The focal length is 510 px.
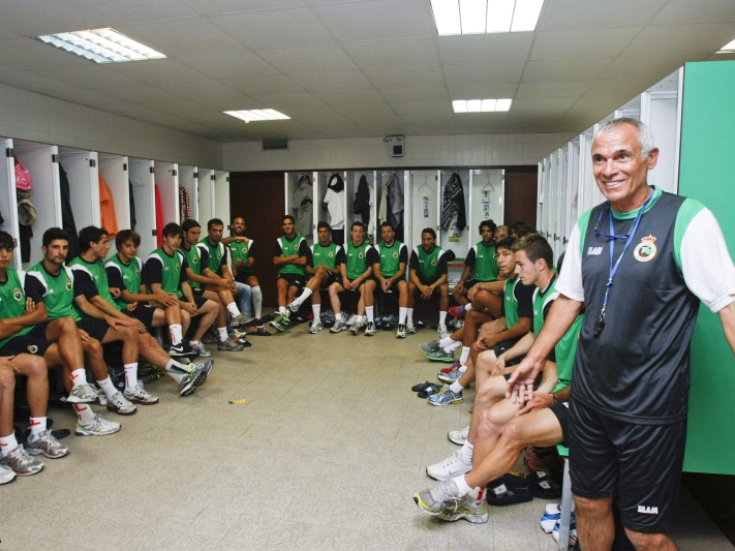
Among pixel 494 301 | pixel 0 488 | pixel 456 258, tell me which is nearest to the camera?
pixel 0 488

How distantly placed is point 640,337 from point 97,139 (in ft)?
19.3

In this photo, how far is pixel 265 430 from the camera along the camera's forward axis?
120 inches

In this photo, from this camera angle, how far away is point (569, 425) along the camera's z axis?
1.48m

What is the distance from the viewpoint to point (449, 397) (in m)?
3.46

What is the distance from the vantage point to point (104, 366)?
3404mm

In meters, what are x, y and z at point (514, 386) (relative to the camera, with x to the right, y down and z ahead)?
(0.46, 0.34, 1.59)

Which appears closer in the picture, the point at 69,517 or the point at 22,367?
the point at 69,517

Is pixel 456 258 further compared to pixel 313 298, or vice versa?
pixel 456 258

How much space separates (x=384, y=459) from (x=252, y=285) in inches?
145

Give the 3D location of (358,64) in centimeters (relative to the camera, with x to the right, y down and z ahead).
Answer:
(-7, -160, 390)

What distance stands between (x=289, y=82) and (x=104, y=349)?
262 centimetres

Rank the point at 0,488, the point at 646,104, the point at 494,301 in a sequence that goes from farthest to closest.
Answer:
the point at 494,301 → the point at 0,488 → the point at 646,104

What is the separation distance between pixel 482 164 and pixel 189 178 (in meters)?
3.77

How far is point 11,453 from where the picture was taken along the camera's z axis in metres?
2.58

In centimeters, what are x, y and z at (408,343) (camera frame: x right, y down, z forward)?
(43, 70, 527)

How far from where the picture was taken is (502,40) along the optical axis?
3365mm

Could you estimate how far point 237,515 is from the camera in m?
2.16

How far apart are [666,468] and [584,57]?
3275mm

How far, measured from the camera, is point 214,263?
217 inches

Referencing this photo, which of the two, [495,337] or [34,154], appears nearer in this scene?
[495,337]

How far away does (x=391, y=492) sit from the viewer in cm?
234

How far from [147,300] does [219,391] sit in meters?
1.15
